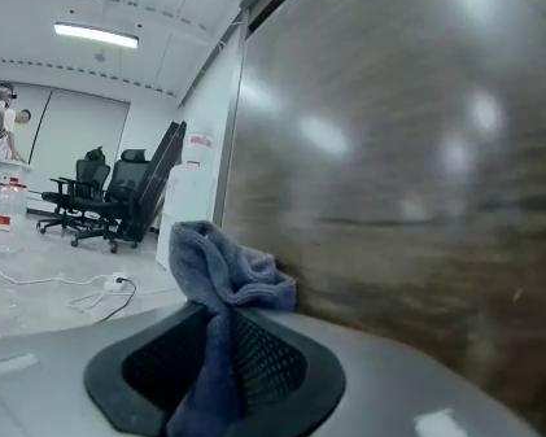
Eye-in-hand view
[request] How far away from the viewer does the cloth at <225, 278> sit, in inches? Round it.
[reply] 4 inches.
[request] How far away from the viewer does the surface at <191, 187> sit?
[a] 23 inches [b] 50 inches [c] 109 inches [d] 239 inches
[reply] [b]
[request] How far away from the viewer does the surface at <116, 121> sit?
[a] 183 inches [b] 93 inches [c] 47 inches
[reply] [b]
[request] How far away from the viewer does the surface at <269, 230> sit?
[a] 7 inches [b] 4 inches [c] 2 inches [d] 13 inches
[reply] [b]
